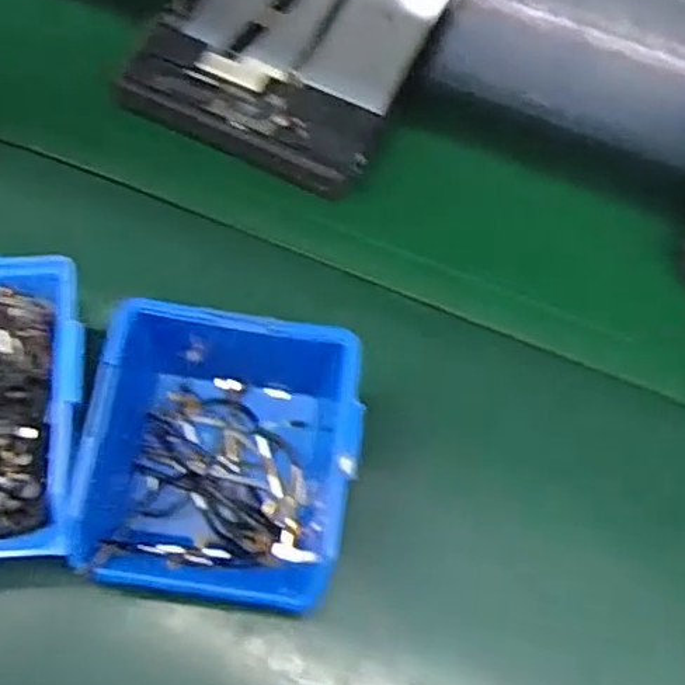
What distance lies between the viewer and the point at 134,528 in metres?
0.393

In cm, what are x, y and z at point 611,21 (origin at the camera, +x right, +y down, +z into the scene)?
(18.1, -21.8, 57.8)

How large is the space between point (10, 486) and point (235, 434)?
111mm

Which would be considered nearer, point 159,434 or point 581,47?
point 159,434

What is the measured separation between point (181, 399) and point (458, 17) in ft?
1.027

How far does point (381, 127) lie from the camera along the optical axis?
504 millimetres

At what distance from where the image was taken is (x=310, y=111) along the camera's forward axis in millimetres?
504

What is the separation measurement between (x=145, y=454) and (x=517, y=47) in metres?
0.357

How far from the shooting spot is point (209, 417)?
0.437 metres

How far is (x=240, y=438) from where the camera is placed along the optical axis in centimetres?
43.2

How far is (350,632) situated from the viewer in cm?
41.2

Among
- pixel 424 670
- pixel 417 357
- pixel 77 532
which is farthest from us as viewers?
pixel 417 357

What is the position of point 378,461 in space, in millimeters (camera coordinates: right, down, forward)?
(18, 63, 453)

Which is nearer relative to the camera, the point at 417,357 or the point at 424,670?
the point at 424,670

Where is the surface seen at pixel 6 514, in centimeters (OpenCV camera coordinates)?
(-15.9, 8.1, 39.2)

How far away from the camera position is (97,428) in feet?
1.217

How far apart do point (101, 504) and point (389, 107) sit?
0.287m

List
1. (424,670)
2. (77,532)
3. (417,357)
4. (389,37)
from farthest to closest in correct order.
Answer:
(389,37)
(417,357)
(424,670)
(77,532)

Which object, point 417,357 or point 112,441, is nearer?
point 112,441

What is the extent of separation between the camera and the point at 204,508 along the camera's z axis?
1.349 ft

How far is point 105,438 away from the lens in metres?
0.376

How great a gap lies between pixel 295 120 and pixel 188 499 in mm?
233
